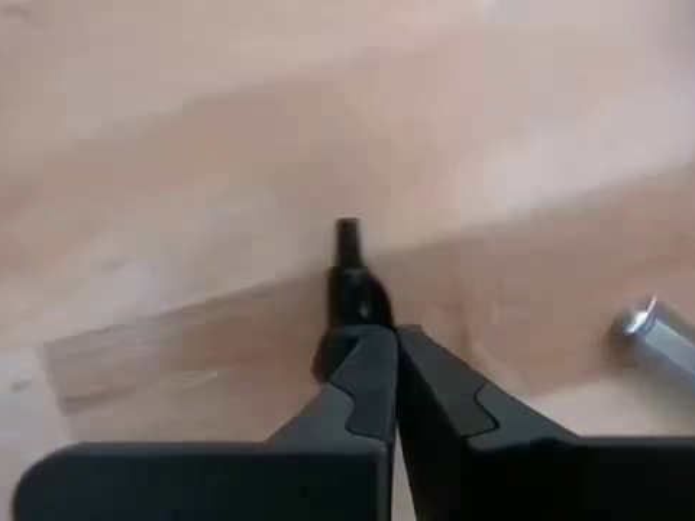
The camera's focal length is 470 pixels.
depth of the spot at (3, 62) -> about 4.4 inches
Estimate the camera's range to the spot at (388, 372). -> about 3.1 inches
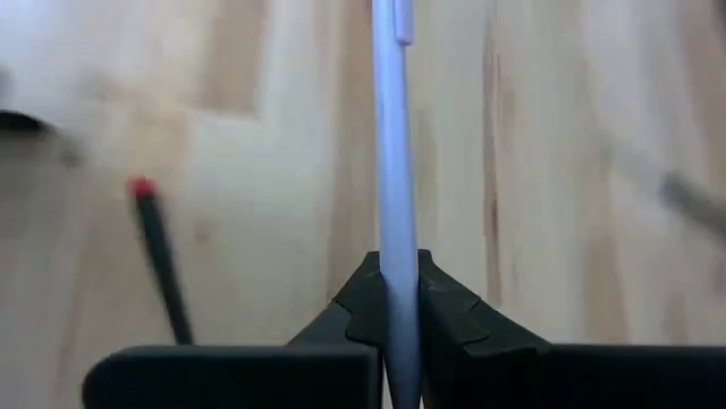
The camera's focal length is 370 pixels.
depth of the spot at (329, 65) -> about 10.9 inches
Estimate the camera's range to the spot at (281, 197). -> about 9.7 inches
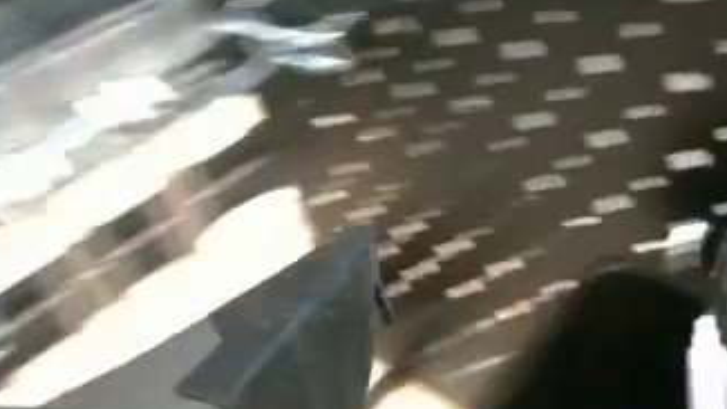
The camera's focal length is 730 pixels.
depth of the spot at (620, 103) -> about 7.7 inches
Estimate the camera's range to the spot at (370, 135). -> about 11.5 inches
